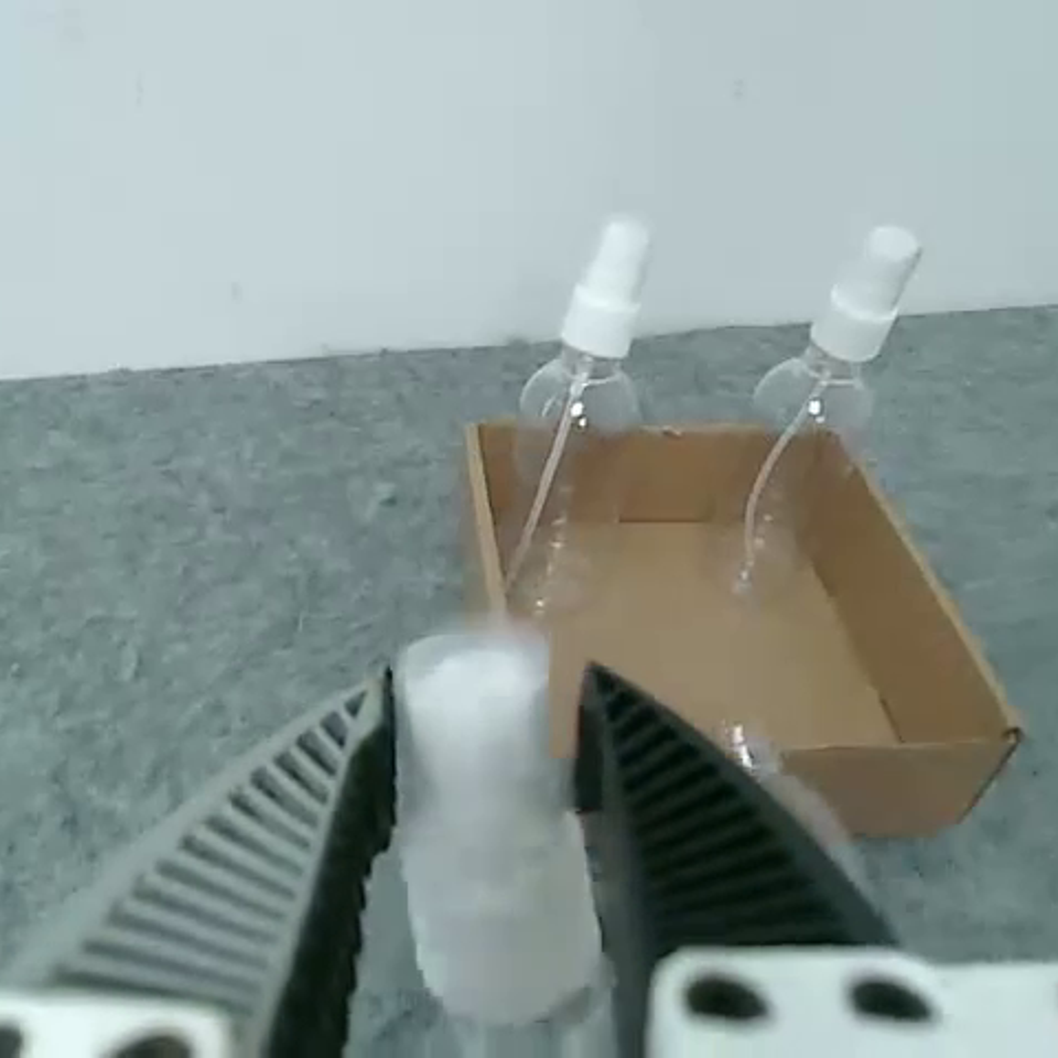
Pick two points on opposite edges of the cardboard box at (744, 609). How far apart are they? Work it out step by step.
True size ≈ 15.5 cm
Edges: (610, 575), (992, 674)
Size in the image = √((992 - 610)² + (674 - 575)²) = 395 px
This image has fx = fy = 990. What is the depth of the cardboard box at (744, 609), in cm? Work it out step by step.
Depth = focal length · true size / size in the image = 990 · 15.5 / 395 = 38.8 cm
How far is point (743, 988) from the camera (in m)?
0.075
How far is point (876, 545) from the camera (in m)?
0.409
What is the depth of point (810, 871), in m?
0.089
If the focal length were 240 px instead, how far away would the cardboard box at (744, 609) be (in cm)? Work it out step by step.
Depth = focal length · true size / size in the image = 240 · 15.5 / 395 = 9.4 cm
